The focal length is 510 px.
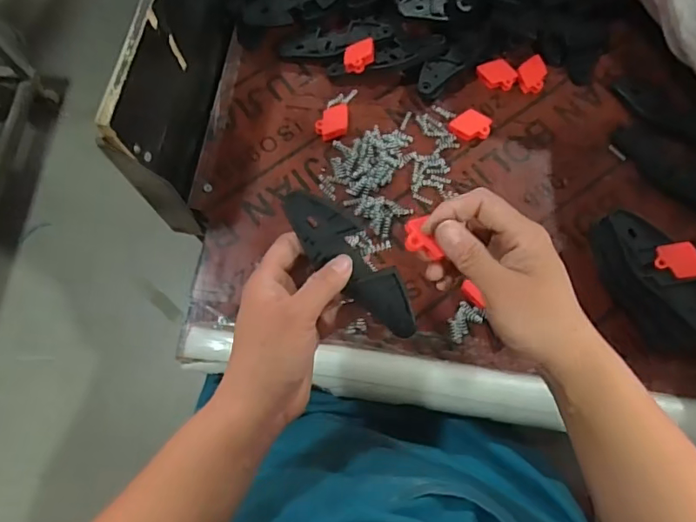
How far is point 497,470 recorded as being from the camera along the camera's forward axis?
1.542ft

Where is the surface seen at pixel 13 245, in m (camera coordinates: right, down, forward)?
(-0.845, -0.038, 1.285)

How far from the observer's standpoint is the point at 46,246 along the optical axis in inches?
49.11

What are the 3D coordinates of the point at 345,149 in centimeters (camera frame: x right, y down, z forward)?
(-0.2, -11.8, 53.7)

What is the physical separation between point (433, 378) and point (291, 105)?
324 mm

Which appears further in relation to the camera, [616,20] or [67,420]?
[67,420]

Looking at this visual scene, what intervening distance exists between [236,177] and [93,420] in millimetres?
922

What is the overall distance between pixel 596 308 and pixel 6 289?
1.324 m

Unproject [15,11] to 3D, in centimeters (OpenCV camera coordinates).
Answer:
(-95.3, -71.4, 145.7)

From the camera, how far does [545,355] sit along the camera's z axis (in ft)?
1.025

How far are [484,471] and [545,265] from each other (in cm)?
24.6

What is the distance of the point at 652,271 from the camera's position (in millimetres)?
441

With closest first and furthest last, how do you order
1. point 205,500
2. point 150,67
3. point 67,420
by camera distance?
point 205,500 < point 150,67 < point 67,420

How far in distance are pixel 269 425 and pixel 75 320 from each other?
1087 mm

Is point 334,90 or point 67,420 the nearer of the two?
point 334,90

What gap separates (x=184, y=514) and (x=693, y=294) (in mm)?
423

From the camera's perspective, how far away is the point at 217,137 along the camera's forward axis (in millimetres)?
547

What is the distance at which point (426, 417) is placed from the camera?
0.474 meters

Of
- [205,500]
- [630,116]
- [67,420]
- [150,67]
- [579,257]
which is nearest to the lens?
[205,500]

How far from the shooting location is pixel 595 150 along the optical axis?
542 millimetres

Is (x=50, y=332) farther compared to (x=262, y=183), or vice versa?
(x=50, y=332)

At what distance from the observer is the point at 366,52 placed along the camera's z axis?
0.543 meters

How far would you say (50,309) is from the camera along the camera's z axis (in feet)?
3.993
